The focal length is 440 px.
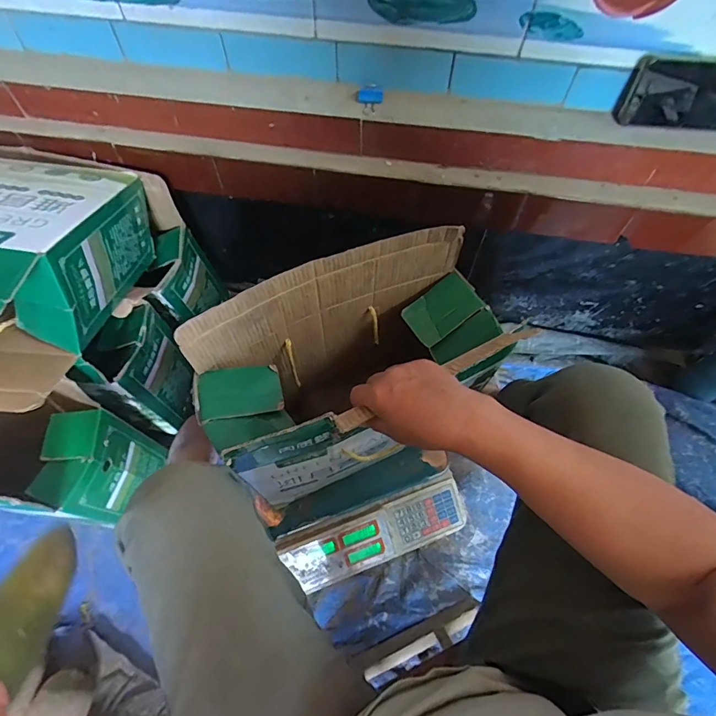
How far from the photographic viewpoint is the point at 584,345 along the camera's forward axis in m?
0.887

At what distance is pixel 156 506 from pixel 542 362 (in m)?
0.789

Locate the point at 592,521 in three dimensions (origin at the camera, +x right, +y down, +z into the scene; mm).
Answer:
(174, 121, 328)

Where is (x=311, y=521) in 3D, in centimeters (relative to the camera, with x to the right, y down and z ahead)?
(-7.4, 26.0, 70.0)

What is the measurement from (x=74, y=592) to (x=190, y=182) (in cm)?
68.2

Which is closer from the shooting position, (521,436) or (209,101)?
(521,436)

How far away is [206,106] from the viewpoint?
1.909ft

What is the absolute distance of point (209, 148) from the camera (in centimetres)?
60.5

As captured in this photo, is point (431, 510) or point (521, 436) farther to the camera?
point (431, 510)

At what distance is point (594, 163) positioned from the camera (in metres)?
0.566

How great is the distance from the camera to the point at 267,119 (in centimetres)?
58.5

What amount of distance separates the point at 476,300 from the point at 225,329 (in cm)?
31.4

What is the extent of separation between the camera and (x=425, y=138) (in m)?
0.569

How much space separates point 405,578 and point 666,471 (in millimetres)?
488

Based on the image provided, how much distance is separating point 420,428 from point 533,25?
1.473 feet

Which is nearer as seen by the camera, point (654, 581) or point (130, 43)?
point (654, 581)

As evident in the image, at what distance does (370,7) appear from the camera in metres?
0.486

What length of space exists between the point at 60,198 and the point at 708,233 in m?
0.869

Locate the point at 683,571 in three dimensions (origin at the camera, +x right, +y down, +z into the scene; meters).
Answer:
(0.223, 0.146, 0.302)

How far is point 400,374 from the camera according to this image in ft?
1.302

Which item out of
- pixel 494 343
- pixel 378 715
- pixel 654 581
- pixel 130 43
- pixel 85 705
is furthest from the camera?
pixel 85 705

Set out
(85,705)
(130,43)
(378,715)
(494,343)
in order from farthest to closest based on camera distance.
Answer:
(85,705)
(130,43)
(494,343)
(378,715)

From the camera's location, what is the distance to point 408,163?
60.1 cm
